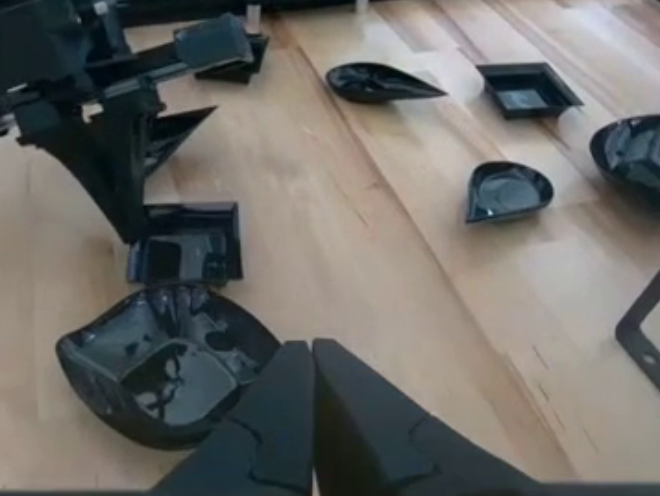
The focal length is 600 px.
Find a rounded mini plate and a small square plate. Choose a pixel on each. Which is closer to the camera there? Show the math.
Rounded mini plate: at (163, 361), depth ~ 27.9 cm
Small square plate: at (529, 91), depth ~ 46.8 cm
Compare the depths: 27.9 < 46.8
Answer: rounded mini plate
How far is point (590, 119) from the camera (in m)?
0.455
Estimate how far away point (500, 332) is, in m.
0.320
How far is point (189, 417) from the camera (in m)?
0.268
